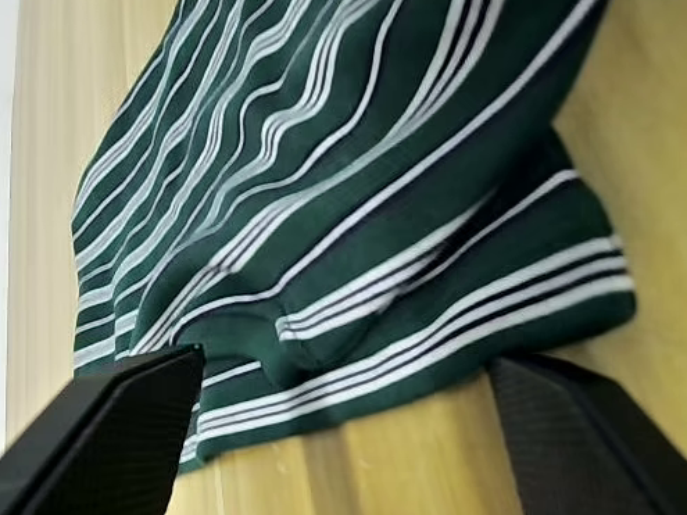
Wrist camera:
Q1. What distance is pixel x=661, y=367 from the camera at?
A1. 80 millimetres.

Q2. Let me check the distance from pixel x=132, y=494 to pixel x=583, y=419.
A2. 72 millimetres.

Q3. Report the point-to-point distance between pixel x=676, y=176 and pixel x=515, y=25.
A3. 50 millimetres.

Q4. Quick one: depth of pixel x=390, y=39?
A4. 127 millimetres.

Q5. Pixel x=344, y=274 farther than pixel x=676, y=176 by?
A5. 34 millimetres.

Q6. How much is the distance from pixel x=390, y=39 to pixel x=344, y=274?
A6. 66 millimetres.

